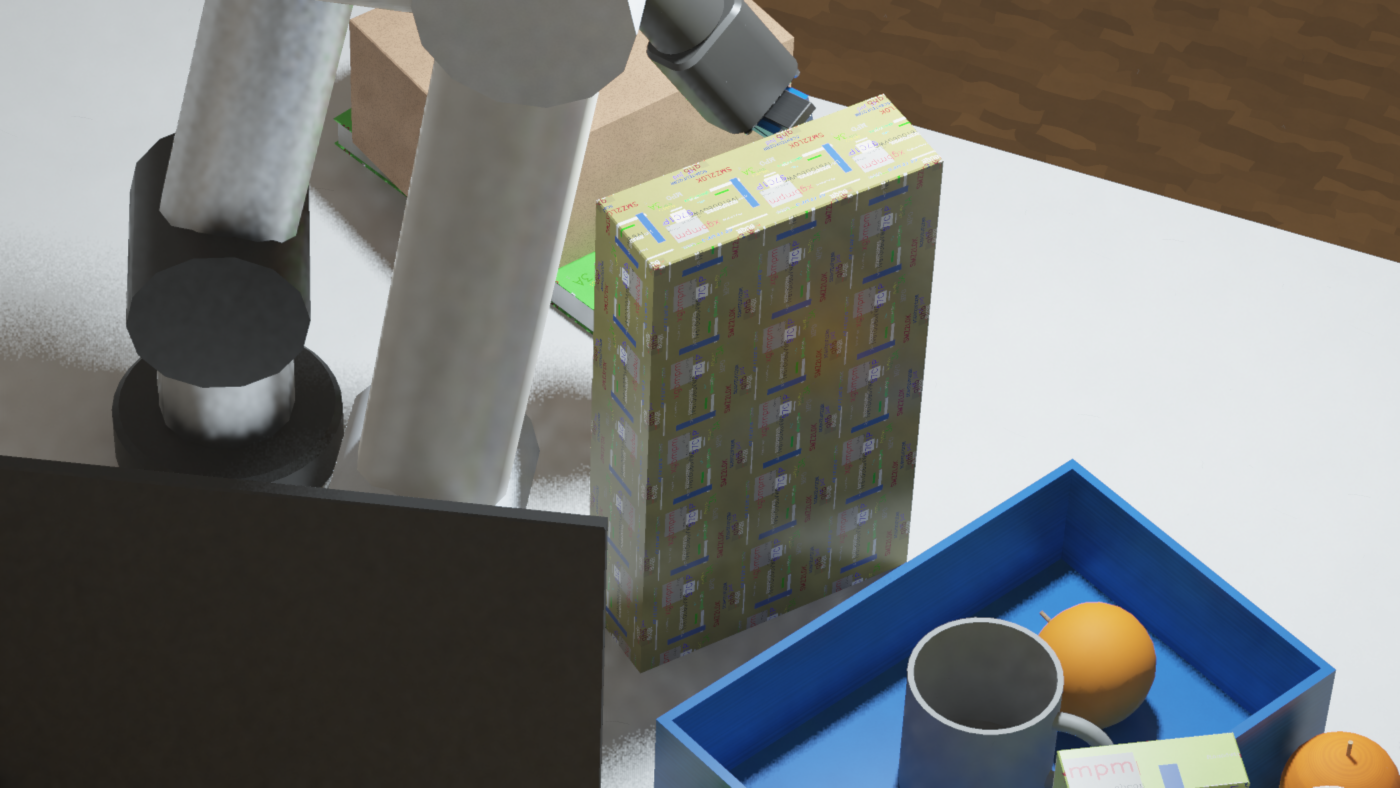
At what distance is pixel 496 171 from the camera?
2.181 m

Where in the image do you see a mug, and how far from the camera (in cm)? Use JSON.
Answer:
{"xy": [984, 709], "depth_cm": 252.4}

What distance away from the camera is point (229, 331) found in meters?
2.531

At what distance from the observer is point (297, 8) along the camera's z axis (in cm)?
239.6

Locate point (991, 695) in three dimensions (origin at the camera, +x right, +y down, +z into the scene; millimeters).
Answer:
(156, 161, 2515)

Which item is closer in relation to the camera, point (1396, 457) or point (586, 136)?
point (586, 136)

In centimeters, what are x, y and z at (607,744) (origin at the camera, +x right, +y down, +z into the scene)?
(-5.0, 18.8, 251.9)

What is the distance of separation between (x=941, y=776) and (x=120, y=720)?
52.5 cm

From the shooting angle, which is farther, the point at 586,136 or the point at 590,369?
the point at 590,369

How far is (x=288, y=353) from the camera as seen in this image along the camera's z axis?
100.23 inches

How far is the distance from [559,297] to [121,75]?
33.7 centimetres

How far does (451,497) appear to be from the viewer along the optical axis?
2.344 m

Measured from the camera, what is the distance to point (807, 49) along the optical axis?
12.815 ft

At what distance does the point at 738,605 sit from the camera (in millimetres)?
2562

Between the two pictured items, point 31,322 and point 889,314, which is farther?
point 31,322

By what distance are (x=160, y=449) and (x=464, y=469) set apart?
0.340 meters

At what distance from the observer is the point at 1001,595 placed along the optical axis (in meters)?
2.600

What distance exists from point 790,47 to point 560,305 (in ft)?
0.666
